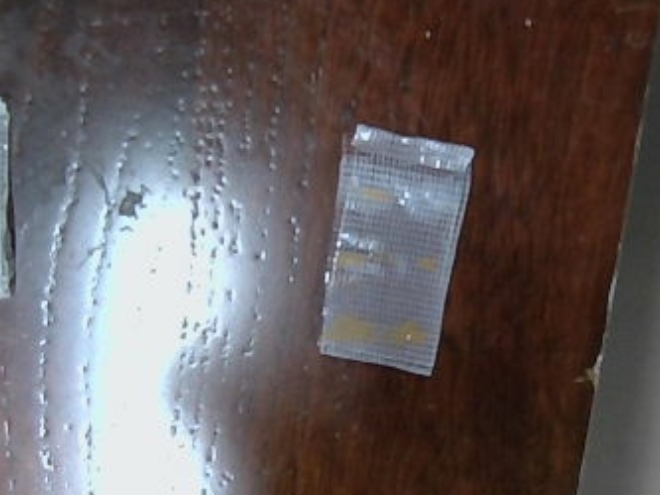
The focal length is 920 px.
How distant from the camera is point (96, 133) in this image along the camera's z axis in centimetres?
24.3

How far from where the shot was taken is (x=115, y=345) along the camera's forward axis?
0.248 meters

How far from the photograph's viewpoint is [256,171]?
239 mm

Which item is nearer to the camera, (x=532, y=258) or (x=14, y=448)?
(x=532, y=258)

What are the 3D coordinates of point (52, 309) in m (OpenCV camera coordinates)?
(-0.073, 0.017, 0.249)

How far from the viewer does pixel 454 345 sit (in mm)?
238

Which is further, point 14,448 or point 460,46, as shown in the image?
point 14,448

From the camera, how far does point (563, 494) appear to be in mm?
238

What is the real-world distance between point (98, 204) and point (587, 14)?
132 mm

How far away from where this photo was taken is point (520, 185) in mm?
232

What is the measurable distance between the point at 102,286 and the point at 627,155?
139 millimetres

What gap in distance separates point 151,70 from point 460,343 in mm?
104

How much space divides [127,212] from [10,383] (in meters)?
0.057

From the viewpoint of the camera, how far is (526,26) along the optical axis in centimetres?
22.9

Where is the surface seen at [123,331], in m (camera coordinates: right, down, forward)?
(-0.054, 0.023, 0.247)

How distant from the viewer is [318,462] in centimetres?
24.5

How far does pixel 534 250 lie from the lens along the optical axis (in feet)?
0.766

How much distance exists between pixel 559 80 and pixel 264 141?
0.075 m

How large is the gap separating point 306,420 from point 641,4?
13.5 centimetres

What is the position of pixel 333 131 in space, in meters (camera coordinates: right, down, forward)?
(0.001, -0.029, 0.236)
